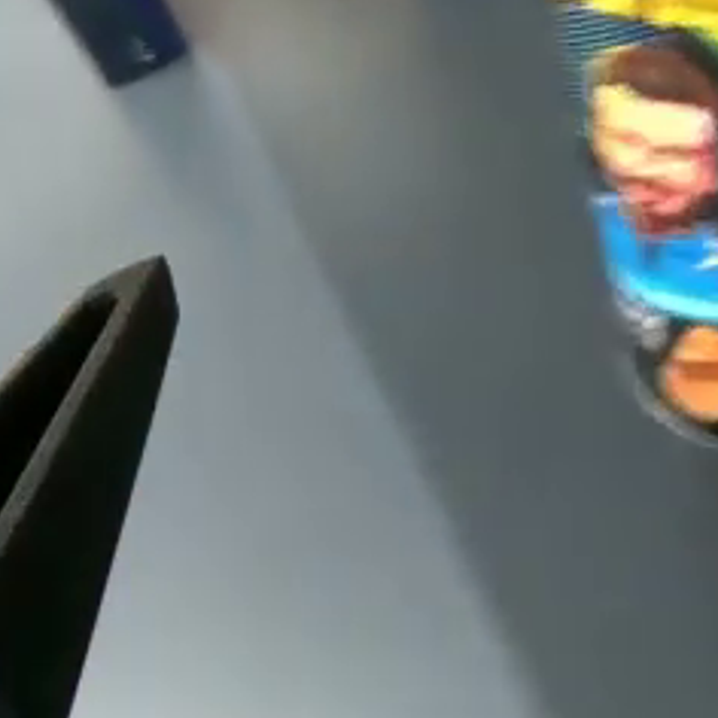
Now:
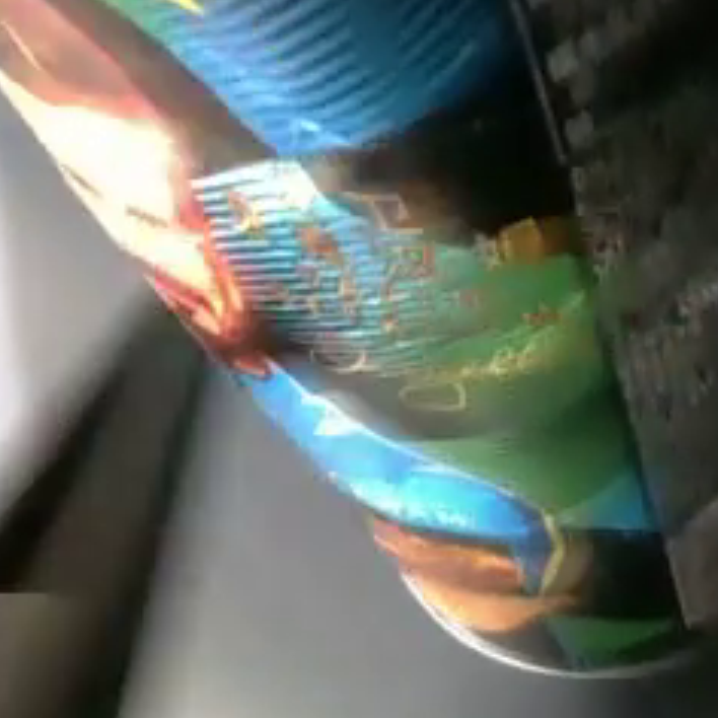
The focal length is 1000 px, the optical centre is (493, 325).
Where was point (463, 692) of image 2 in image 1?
[690, 475]
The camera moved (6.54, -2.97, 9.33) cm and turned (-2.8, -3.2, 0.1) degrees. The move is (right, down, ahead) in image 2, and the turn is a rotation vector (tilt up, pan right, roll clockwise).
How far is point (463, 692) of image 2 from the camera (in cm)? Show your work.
Match in image 1: (690, 475)
Lens distortion: small
Corrected for the turn = (690, 475) rotated by (2.8, 3.2, -0.1) degrees = (748, 427)
Disparity in x = 748 − 463 = 285 px
Pixels from centre = 748 − 493 = 255 px
Depth = (focal length × move right − pixels from centre × move ahead) / disparity = (1000 × 6.54 − 255 × 9.33) / 285 = (6540 − 2379.15) / 285 = 4160.85 / 285 = 14.6 cm
